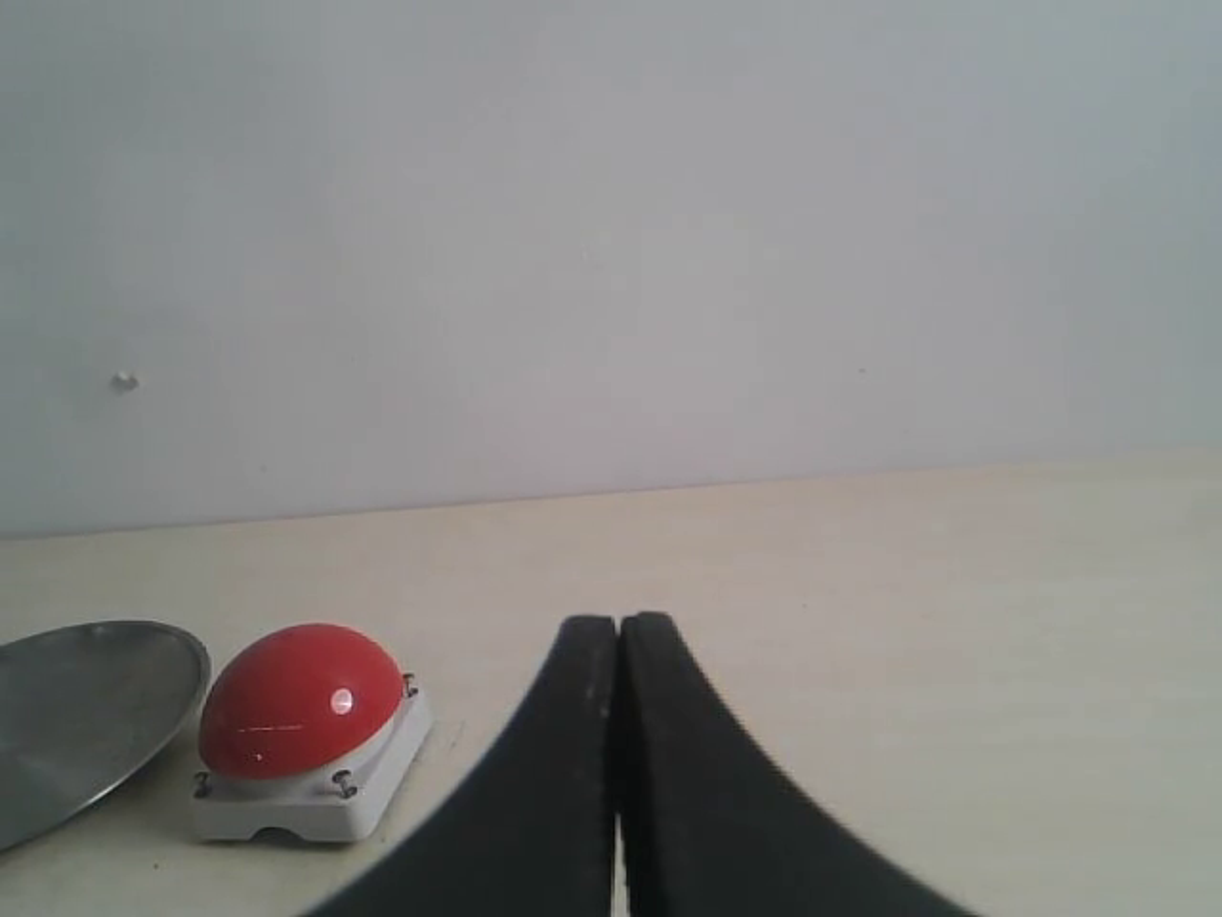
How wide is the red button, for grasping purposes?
10.0 centimeters

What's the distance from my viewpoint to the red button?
41.0 centimeters

